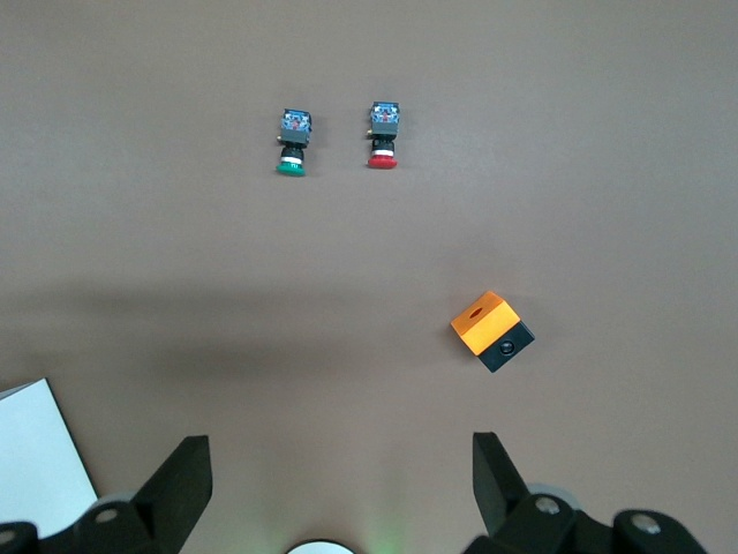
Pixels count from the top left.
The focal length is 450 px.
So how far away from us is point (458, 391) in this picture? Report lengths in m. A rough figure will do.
0.65 m
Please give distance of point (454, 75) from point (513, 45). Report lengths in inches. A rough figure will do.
3 in
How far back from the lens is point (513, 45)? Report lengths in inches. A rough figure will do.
23 in
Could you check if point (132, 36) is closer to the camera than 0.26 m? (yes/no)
no
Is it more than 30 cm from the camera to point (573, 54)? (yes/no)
yes
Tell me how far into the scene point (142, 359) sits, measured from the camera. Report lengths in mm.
638 mm
